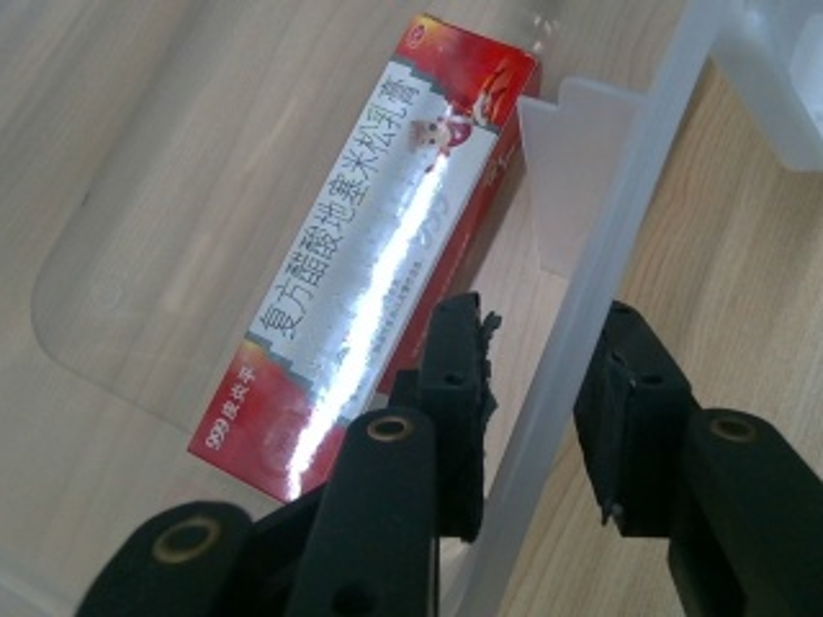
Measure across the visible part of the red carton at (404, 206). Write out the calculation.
Real size ≈ 13.9 cm
Opposite edges: (258, 488), (490, 41)
Size in pixels = √((490 − 258)² + (488 − 41)²) = 504 px
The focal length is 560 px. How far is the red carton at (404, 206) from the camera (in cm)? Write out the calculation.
Depth = focal length × real size / size in pixels = 560 × 13.9 / 504 = 15.4 cm
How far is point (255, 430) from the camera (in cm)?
14.7
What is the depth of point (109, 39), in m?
0.210
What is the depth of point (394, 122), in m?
0.159
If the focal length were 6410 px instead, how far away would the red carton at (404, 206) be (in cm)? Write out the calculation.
Depth = focal length × real size / size in pixels = 6410 × 13.9 / 504 = 176.8 cm
